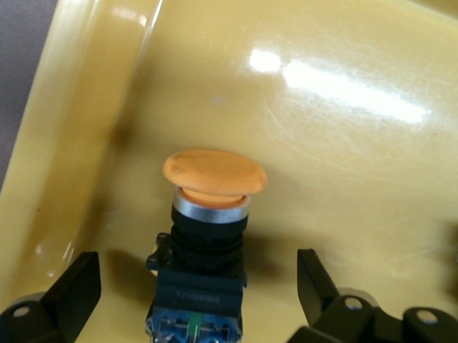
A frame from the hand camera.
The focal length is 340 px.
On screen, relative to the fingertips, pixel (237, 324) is lower.
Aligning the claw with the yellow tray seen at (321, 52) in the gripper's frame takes 52 mm right and 97 mm up.
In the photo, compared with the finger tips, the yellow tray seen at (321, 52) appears higher.
